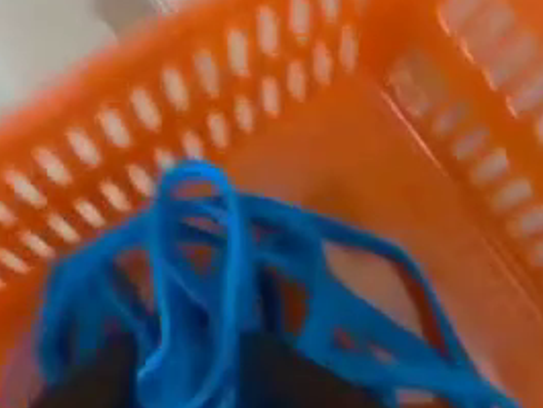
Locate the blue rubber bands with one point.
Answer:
(228, 279)

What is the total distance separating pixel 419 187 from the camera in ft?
0.54

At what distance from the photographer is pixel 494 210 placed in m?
0.16

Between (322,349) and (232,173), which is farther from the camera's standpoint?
(232,173)

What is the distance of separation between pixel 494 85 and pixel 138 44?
71mm

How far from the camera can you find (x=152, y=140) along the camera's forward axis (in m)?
0.13

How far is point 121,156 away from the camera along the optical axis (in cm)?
13.2

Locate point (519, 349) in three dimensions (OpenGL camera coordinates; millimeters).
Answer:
(53, -32, -157)

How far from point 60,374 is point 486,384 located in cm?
8.5

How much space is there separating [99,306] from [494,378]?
8.8 cm

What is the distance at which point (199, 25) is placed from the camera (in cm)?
11.5

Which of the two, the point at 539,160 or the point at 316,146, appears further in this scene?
the point at 316,146

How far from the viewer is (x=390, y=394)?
0.462 ft

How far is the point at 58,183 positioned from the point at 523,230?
99 millimetres

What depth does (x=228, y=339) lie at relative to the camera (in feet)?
0.40

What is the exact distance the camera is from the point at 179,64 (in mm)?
120

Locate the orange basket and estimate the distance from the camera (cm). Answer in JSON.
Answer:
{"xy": [539, 138], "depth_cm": 13.9}

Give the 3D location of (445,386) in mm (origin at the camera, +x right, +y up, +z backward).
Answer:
(34, -37, -140)
